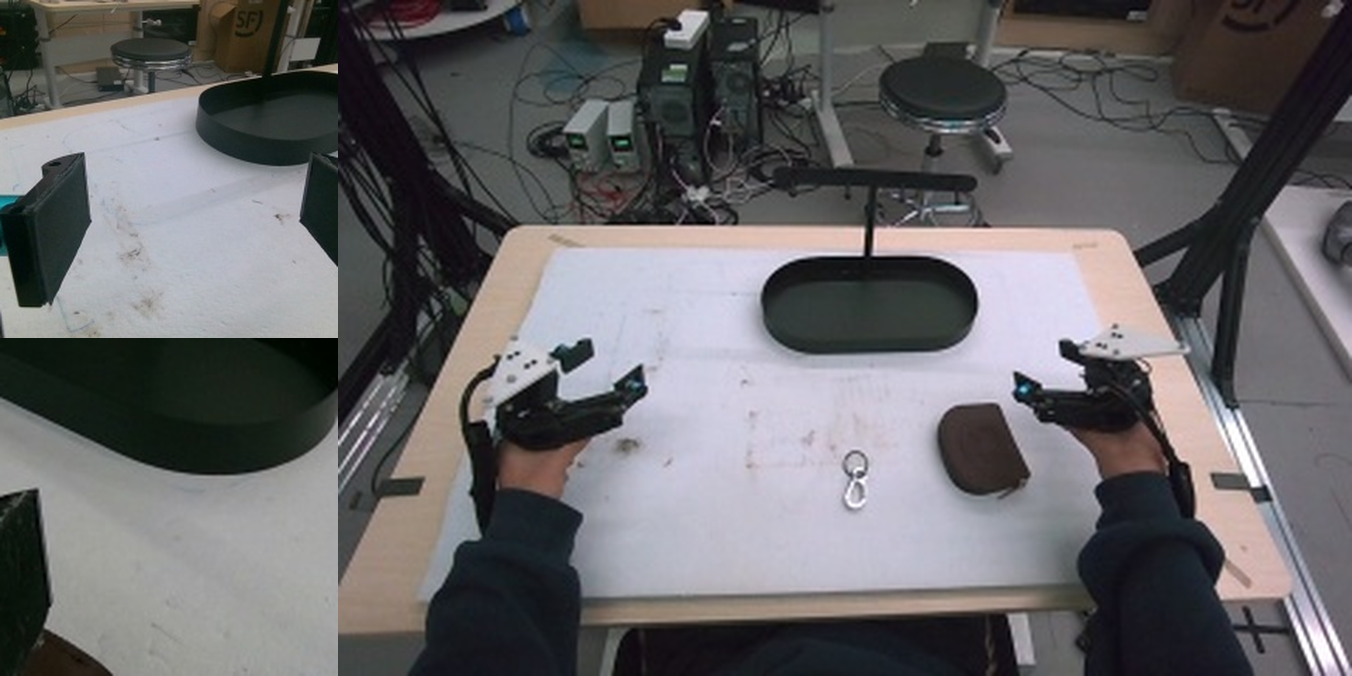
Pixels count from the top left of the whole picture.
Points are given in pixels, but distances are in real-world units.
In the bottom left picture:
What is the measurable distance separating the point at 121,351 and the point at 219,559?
0.521ft

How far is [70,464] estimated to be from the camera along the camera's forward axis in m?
0.249

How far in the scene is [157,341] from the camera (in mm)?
326

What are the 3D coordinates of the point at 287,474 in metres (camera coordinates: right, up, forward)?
(0.056, 0.015, 0.251)

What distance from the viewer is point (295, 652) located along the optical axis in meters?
0.185

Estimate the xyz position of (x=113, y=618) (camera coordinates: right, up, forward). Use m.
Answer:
(-0.020, -0.041, 0.192)

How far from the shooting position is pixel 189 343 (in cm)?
32.4

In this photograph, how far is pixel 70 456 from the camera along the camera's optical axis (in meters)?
0.252

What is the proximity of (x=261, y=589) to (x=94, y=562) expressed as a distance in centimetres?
6.6

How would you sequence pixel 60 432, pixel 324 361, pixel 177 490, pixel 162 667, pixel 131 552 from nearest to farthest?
pixel 162 667 → pixel 131 552 → pixel 177 490 → pixel 60 432 → pixel 324 361

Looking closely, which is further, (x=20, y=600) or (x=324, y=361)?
(x=324, y=361)

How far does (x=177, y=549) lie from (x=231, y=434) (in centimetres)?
5.5

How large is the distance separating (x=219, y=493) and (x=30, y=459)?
0.289 ft

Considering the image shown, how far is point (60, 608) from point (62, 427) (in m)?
0.105

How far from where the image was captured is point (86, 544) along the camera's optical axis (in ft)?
0.707

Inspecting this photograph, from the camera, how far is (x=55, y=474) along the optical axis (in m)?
0.244

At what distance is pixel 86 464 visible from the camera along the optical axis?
0.249 meters

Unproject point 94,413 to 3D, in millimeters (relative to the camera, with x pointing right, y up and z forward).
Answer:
(-33, 42, 247)

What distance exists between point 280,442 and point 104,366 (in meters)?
0.118

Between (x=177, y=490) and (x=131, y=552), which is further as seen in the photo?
(x=177, y=490)

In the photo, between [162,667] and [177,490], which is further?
[177,490]

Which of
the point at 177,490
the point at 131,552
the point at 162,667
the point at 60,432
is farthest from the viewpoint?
the point at 60,432

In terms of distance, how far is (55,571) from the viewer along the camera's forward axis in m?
0.206
